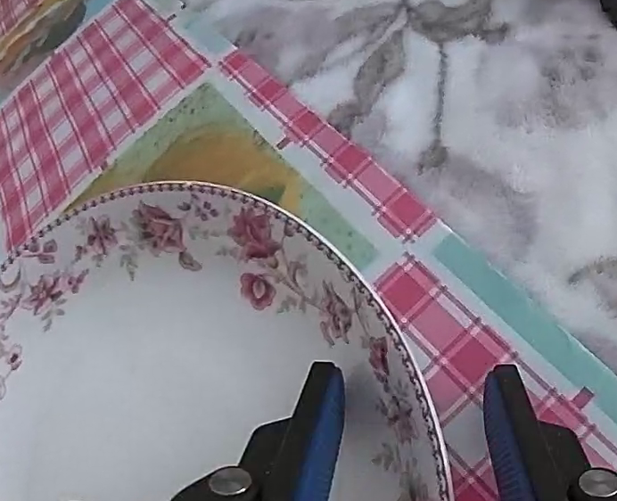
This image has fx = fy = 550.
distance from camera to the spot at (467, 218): 14.8 centimeters
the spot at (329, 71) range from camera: 19.5 centimeters
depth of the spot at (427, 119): 16.9 centimeters
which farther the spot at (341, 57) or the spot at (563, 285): the spot at (341, 57)
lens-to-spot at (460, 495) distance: 11.5 centimeters
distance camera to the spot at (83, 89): 25.9 centimeters
